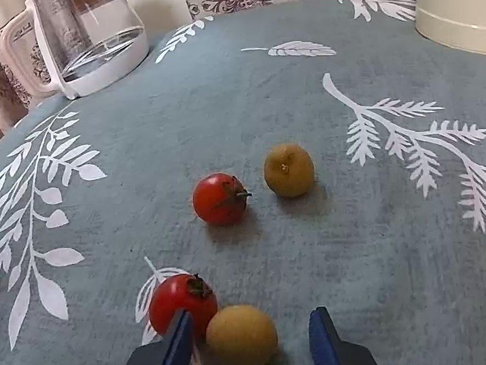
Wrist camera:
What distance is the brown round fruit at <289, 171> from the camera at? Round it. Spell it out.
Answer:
Sixteen centimetres
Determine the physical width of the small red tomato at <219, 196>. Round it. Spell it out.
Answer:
Three centimetres
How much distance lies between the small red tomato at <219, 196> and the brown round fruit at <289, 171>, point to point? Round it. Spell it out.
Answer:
Four centimetres
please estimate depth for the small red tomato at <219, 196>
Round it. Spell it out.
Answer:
Sixteen centimetres
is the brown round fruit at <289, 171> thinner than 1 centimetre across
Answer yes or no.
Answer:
No
